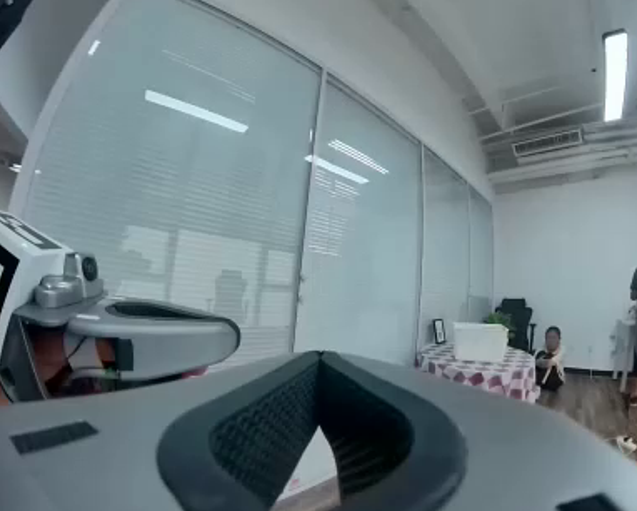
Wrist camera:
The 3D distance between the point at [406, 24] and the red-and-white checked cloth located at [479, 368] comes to 2.85m.
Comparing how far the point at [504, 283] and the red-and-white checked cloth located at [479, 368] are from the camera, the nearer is the red-and-white checked cloth located at [479, 368].
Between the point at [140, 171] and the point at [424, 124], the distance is 2.10m.
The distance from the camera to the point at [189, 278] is 0.85m.
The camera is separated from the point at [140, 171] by 0.73m.
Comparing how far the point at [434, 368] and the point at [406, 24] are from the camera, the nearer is the point at [434, 368].
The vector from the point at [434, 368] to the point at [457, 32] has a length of 2.73m.
